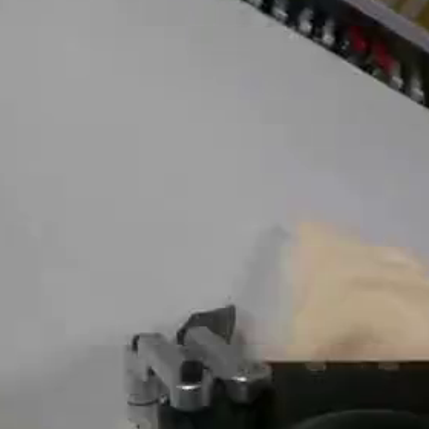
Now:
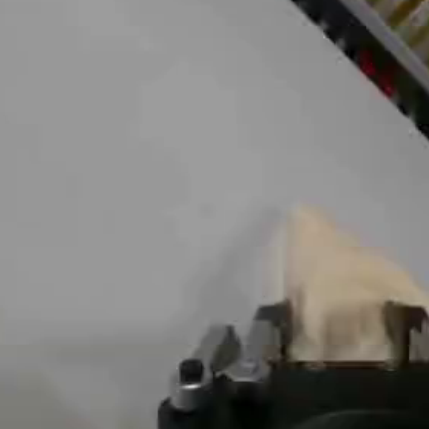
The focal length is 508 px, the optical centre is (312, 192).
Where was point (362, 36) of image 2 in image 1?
[347, 13]
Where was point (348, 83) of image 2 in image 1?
[337, 78]
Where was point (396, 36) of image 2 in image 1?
[380, 4]
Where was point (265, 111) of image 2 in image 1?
[262, 136]
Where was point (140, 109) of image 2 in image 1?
[148, 177]
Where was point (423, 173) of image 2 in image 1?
out of view
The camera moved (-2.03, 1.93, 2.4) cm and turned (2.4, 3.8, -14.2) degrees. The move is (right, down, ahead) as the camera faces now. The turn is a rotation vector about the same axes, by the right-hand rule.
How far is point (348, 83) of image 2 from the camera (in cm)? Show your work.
In image 1: (337, 78)
Lens distortion: small
With the camera's turn undone = (337, 78) rotated by (-2.4, -3.8, 14.2) degrees = (328, 106)
Shift in y = 106 - 83 = 23 px
Pixels from centre = 106 - 192 = -86 px
Depth = (focal length * move down - pixels from centre * move ahead) / shift = (508 * 1.93 - (-86) * 2.4) / 23 = (980.44 - (-206.4)) / 23 = 1186.84 / 23 = 51.6 cm
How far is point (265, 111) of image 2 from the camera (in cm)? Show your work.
In image 1: (262, 136)
Lens distortion: small
With the camera's turn undone = (262, 136) rotated by (-2.4, -3.8, 14.2) degrees = (241, 142)
Shift in y = 142 - 111 = 31 px
Pixels from centre = 142 - 192 = -50 px
Depth = (focal length * move down - pixels from centre * move ahead) / shift = (508 * 1.93 - (-50) * 2.4) / 31 = (980.44 - (-120)) / 31 = 1100.44 / 31 = 35.5 cm
